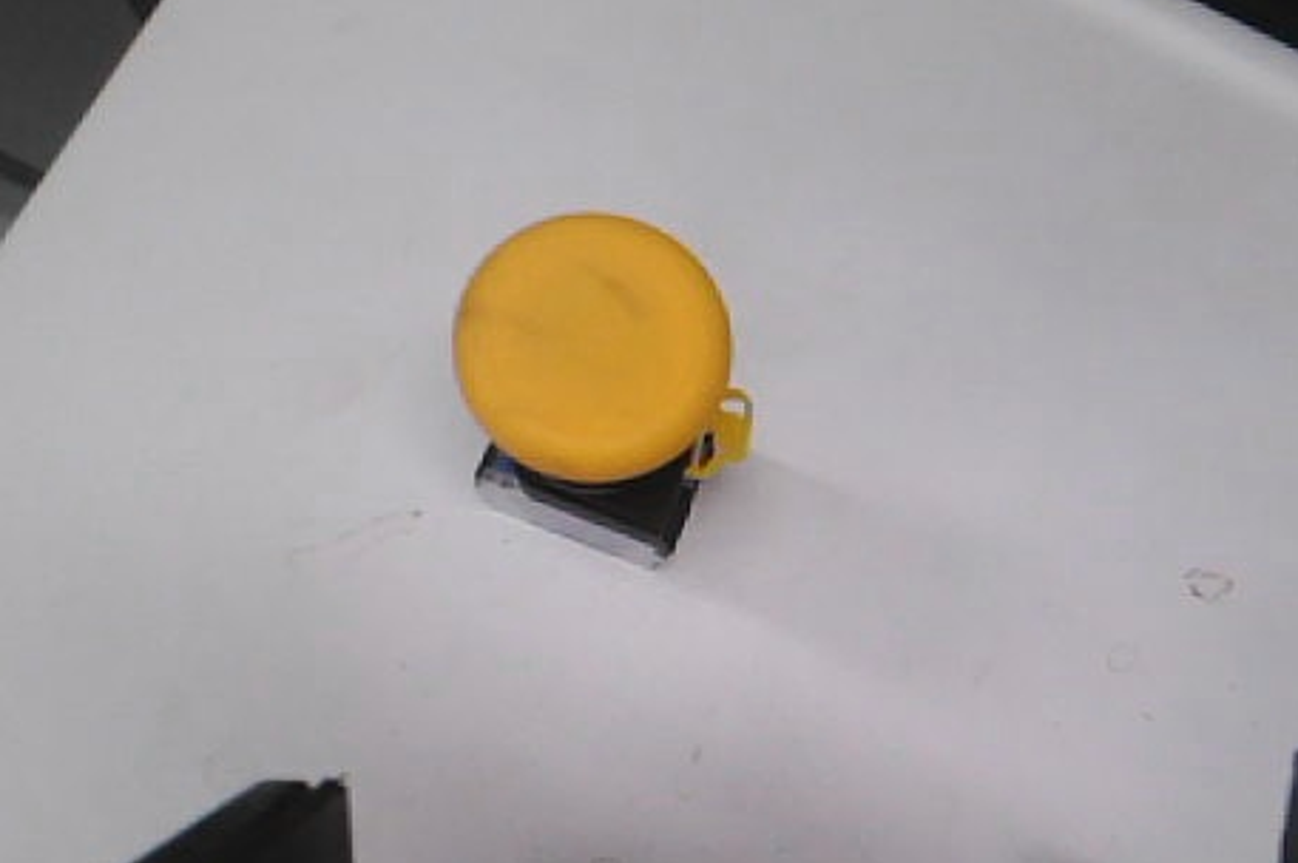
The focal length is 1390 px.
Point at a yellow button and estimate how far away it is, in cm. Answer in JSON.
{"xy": [592, 322], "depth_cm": 19.2}
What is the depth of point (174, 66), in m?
0.269
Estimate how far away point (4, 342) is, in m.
0.253
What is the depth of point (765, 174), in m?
0.280
